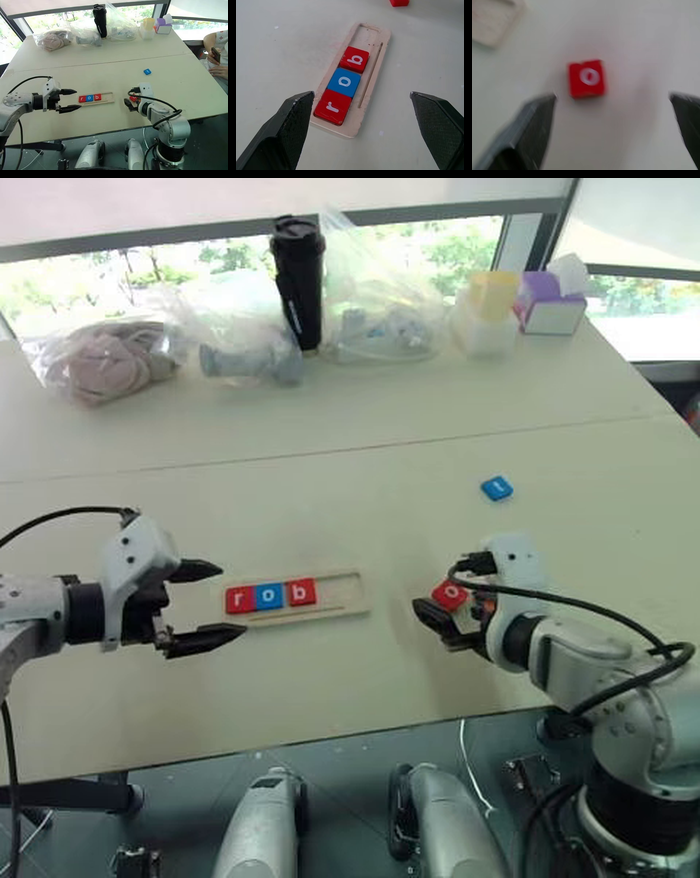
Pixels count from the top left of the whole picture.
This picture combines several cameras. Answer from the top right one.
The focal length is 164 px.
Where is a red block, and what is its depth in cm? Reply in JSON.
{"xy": [587, 78], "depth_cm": 14.0}
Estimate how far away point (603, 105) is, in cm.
14.4
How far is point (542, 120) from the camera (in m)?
0.074
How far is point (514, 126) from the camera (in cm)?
6.2
